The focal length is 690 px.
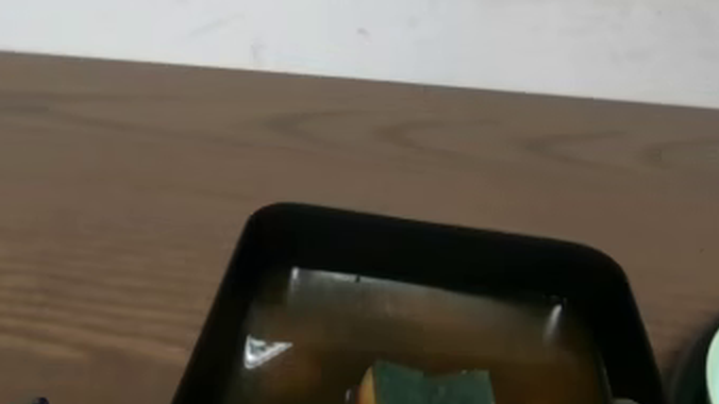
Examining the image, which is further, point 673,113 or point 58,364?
point 673,113

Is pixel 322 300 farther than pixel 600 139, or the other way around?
pixel 600 139

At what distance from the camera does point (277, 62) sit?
0.589 metres

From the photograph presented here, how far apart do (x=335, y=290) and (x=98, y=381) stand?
0.406 ft

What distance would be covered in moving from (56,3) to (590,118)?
0.457m

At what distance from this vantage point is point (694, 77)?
0.604 metres

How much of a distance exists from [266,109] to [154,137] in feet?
0.319

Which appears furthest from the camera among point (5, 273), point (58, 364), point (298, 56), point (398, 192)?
point (298, 56)

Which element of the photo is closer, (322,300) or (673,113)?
(322,300)

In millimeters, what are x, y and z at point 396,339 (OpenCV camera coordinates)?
(18, 67, 339)

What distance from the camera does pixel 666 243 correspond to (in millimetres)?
439

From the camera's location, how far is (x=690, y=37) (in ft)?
1.914

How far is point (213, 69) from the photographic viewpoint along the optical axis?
599 millimetres

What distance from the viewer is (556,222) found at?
1.469 ft

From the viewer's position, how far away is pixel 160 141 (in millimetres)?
486

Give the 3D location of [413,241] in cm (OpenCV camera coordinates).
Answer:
(2.7, 2.0, 36.1)

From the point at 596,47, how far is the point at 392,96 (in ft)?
0.577

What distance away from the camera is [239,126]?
51.6 centimetres

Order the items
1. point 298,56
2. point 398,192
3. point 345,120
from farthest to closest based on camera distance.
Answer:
point 298,56 > point 345,120 > point 398,192

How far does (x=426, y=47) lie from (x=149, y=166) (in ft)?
0.842

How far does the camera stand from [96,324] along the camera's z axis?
329 millimetres

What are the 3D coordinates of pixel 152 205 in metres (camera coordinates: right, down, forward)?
(-0.127, 0.002, 0.418)

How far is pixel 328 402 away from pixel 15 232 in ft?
0.690
